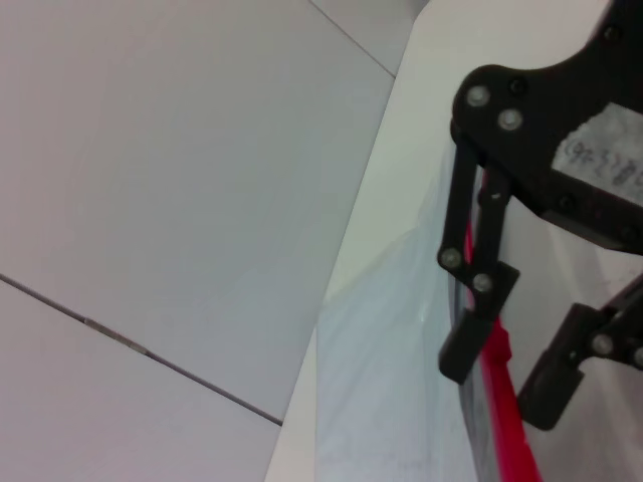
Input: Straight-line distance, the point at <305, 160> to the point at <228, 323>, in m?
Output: 0.183
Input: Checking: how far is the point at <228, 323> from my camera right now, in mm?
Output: 463
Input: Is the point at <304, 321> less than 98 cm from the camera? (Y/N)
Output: Y.
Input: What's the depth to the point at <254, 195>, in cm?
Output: 51.5
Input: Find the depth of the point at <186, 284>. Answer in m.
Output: 0.449
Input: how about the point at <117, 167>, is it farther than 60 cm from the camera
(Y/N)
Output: N.
